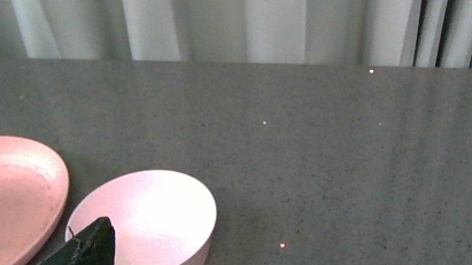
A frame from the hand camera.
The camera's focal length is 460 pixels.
On which side, left or right, of the fingers is the bowl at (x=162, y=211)?
For alignment with the bowl, the direction of travel is left.

What is the remaining forward travel for the fingers to reach the bowl?
The gripper's remaining advance to be level with the bowl is 259 mm.

